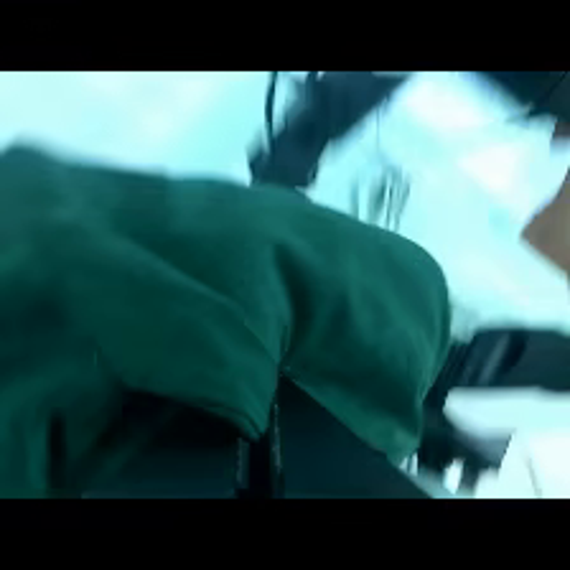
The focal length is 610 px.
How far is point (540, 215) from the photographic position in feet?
2.661

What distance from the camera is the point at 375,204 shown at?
2.244ft

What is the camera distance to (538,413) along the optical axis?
714 mm

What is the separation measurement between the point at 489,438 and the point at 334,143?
0.351 meters

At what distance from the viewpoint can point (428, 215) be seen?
0.717 meters

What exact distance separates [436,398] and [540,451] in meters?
0.173

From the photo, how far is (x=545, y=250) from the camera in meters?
0.796

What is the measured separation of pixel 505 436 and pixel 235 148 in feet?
1.364

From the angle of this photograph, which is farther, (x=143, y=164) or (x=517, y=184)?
(x=517, y=184)

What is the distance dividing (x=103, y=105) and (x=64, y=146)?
6.1 cm

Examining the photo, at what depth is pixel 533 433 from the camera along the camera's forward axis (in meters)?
0.703

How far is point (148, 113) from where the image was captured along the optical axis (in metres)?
0.588

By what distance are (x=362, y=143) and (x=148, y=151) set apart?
0.838 feet

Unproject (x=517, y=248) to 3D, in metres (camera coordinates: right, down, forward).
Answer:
(0.319, -0.059, 0.773)

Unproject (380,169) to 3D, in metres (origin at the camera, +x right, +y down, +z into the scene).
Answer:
(0.132, -0.144, 0.702)

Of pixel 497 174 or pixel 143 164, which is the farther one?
pixel 497 174

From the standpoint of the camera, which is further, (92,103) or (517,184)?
(517,184)

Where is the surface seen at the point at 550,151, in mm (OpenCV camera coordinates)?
(401, -202, 859)

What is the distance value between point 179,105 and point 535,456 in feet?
1.798

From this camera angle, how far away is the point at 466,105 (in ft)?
2.648

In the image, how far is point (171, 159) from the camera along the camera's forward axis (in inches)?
22.98
